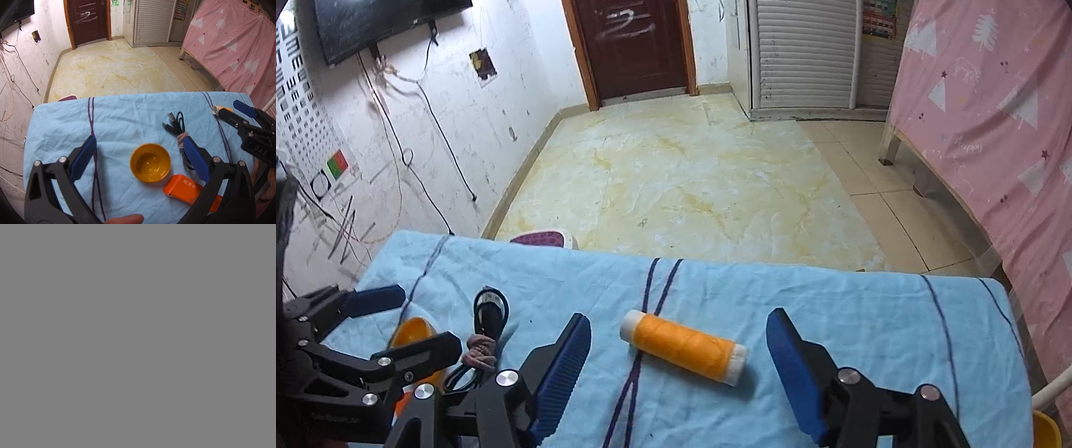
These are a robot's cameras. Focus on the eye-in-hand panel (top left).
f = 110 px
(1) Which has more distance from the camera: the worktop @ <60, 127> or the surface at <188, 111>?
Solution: The surface at <188, 111> lies farther out.
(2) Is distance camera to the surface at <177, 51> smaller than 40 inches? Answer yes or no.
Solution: No.
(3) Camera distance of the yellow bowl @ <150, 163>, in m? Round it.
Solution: It's about 0.11 meters away.
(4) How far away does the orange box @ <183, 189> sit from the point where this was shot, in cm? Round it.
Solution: Approximately 8 centimeters.
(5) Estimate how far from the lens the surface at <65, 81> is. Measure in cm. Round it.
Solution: The surface at <65, 81> sits about 120 centimeters away.
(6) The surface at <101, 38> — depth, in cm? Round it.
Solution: I'd estimate 186 centimeters.
